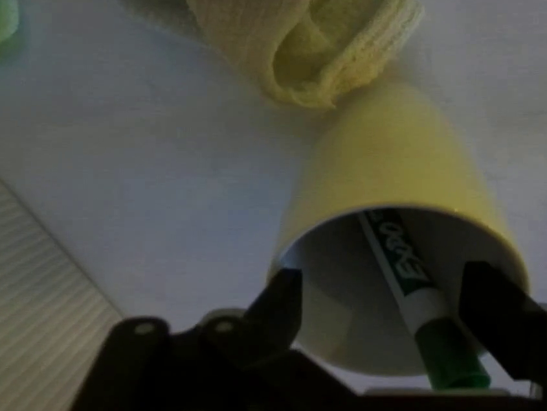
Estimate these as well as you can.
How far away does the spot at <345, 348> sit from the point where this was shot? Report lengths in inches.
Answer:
about 6.9 in
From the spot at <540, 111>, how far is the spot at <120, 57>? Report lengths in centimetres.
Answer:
about 21.1 cm
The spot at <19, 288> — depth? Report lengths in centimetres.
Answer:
about 24.1 cm
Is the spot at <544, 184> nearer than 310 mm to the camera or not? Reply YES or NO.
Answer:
YES
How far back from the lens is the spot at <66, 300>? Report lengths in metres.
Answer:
about 0.265 m
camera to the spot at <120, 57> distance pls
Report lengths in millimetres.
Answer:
about 254 mm
